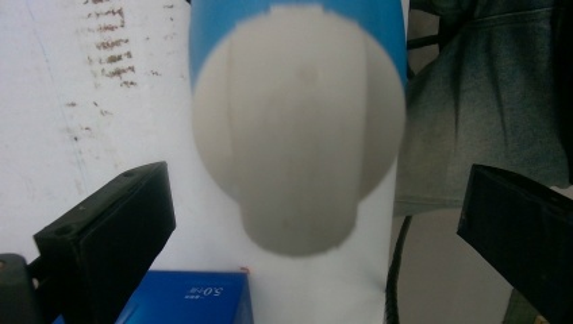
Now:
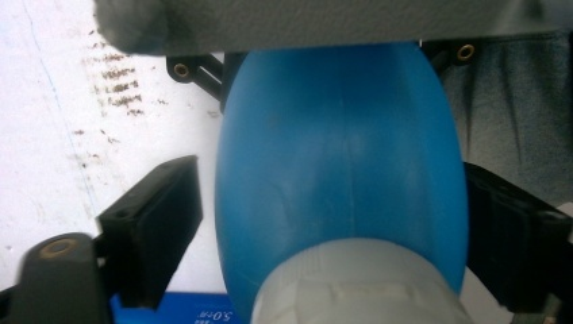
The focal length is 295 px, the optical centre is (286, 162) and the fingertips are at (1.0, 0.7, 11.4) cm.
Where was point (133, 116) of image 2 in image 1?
[126, 88]
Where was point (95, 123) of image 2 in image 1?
[88, 95]
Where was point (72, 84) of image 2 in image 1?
[65, 55]
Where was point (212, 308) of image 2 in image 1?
[203, 284]
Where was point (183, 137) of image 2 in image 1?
[175, 109]
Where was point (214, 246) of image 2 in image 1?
[204, 222]
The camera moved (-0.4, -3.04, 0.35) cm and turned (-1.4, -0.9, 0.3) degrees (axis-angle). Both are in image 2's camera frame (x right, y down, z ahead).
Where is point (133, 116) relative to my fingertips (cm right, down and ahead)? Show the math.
Same point in image 1: (126, 88)
Lens distortion: small
With the camera's turn undone = (126, 88) rotated by (1.4, 0.9, -0.3) degrees = (131, 82)
Parallax in y = 82 - 116 = -34 px
Pixels from centre = 82 - 162 = -80 px
Depth = (focal length × move down - pixels from centre × move ahead) / parallax = (295 × (-3.04) - (-80) × 0.35) / (-34) = (-896.8 - (-28)) / (-34) = -868.8 / (-34) = 25.6 cm
Right of the camera ≈ -13.5 cm
Down from the camera ≈ -4.0 cm
From the fingertips = (right, down, depth) - fingertips = (-13.5, -4.0, 25.6) - (1.0, 0.7, 11.4) = (-14.5, -4.7, 14.2) cm
Would the fingertips close on that exact spot? no
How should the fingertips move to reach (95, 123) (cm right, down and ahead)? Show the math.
Same point in image 1: (88, 95)
Lens distortion: small
With the camera's turn undone = (88, 95) rotated by (1.4, 0.9, -0.3) degrees = (93, 89)
Parallax in y = 89 - 123 = -34 px
Pixels from centre = 89 - 162 = -73 px
Depth = (focal length × move down - pixels from centre × move ahead) / parallax = (295 × (-3.04) - (-73) × 0.35) / (-34) = (-896.8 - (-25.55)) / (-34) = -871.25 / (-34) = 25.6 cm
Right of the camera ≈ -16.8 cm
Down from the camera ≈ -3.4 cm
From the fingertips = (right, down, depth) - fingertips = (-16.8, -3.4, 25.6) - (1.0, 0.7, 11.4) = (-17.8, -4.1, 14.2) cm
Would the fingertips close on that exact spot? no
